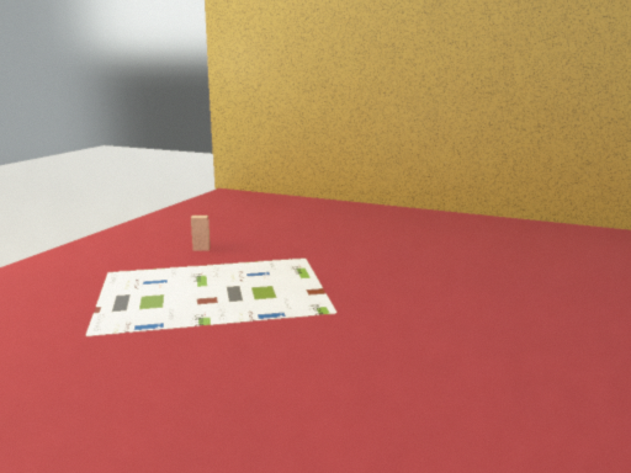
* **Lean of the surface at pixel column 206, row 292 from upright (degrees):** 90
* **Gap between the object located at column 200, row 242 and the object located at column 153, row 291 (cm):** 7.1
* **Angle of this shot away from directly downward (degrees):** 73
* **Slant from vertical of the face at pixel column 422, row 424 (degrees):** 90
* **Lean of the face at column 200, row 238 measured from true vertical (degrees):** 0
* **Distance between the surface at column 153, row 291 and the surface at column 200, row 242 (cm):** 17.6
